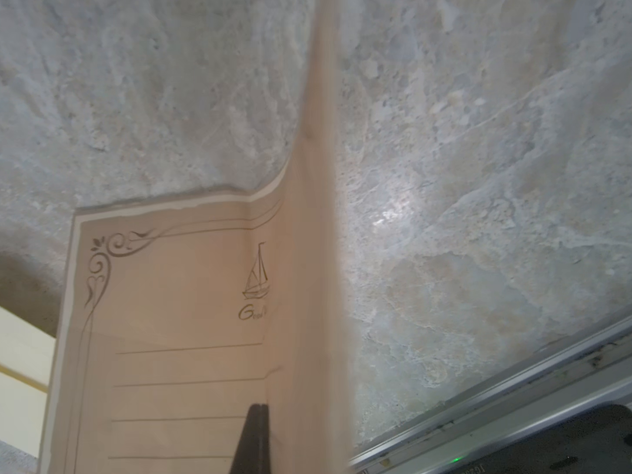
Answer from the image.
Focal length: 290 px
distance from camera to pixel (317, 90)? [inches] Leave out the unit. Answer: 4.9
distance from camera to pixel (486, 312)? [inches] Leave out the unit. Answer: 6.8
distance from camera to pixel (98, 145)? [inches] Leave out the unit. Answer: 4.8
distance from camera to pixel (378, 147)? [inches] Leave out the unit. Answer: 5.3
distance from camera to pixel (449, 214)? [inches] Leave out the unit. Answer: 5.9
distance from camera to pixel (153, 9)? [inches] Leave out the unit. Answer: 4.2
